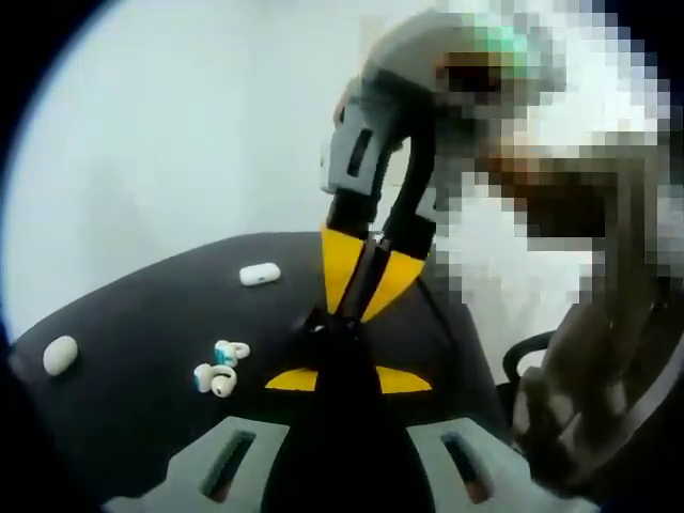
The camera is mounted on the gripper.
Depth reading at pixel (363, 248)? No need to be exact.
11 centimeters
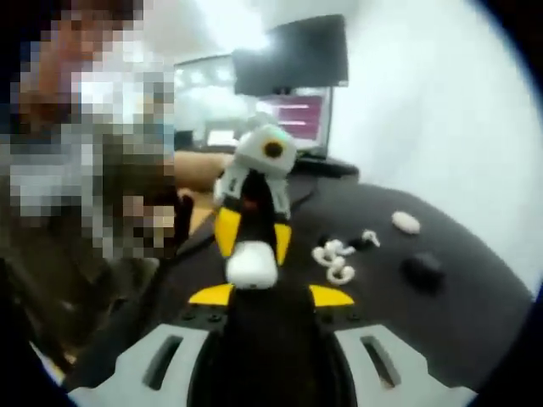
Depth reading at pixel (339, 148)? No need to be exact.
176 centimeters
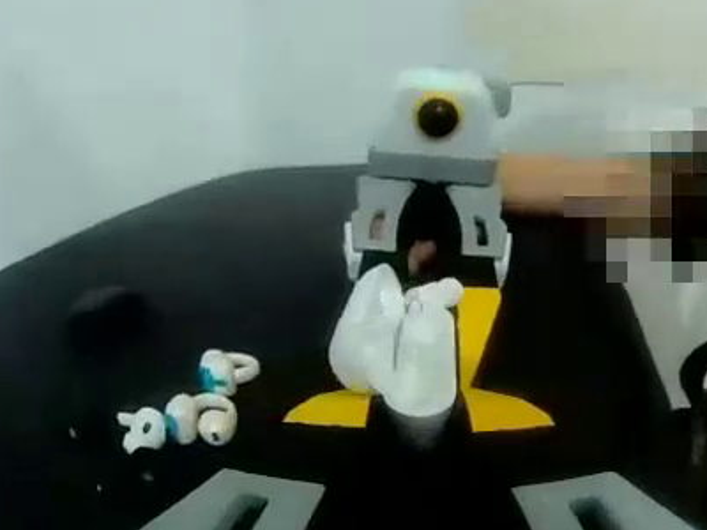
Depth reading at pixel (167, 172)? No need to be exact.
63 centimeters
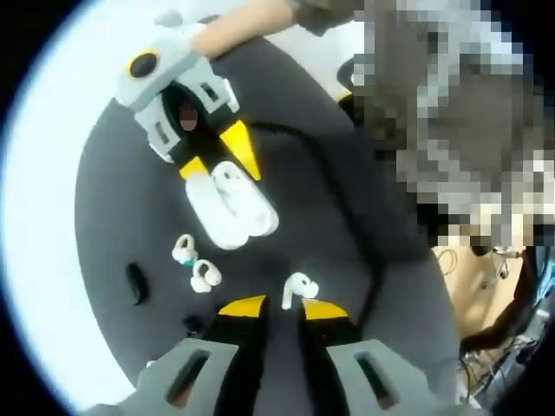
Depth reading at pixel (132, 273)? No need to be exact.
16 centimeters
